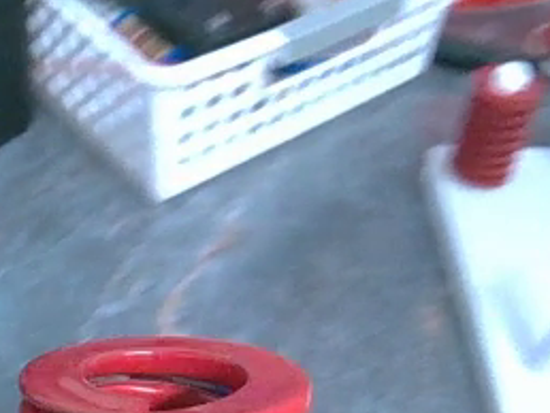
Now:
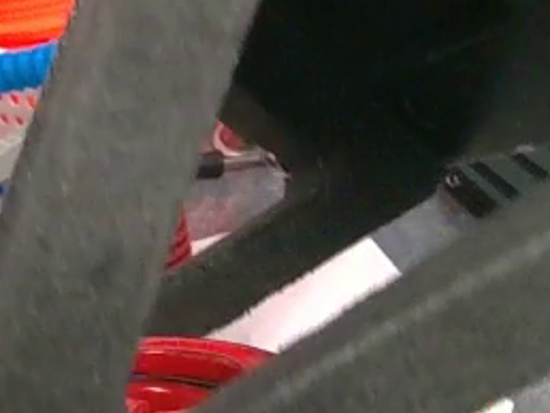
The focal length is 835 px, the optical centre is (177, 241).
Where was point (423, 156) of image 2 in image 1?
moved
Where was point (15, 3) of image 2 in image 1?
out of view
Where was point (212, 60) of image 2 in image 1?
moved
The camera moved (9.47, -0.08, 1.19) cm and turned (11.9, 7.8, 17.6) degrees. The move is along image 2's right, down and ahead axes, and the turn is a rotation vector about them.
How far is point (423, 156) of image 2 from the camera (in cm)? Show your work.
Same point in image 1: it moved, so can't triangulate
Estimated depth ~ 13.6 cm
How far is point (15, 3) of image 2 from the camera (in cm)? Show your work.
Same point in image 1: out of view, so can't triangulate
Estimated depth ~ 51.9 cm
